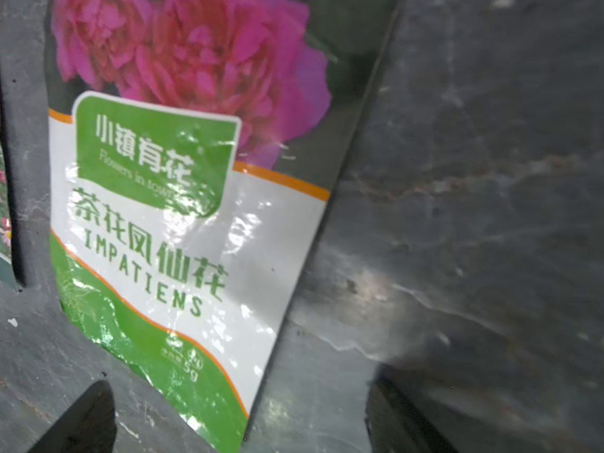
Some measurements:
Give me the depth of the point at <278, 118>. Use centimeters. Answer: Roughly 8.4 centimeters from the viewpoint.
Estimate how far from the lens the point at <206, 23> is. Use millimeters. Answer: The camera is 81 millimeters from the point at <206, 23>.
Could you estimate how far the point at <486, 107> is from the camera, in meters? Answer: Looks like 0.071 meters.
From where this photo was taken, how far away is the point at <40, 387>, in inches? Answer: It's about 8.1 inches away.
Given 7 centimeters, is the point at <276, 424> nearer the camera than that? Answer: nope
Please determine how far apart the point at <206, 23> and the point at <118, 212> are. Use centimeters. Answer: Somewhere around 6.7 centimeters.
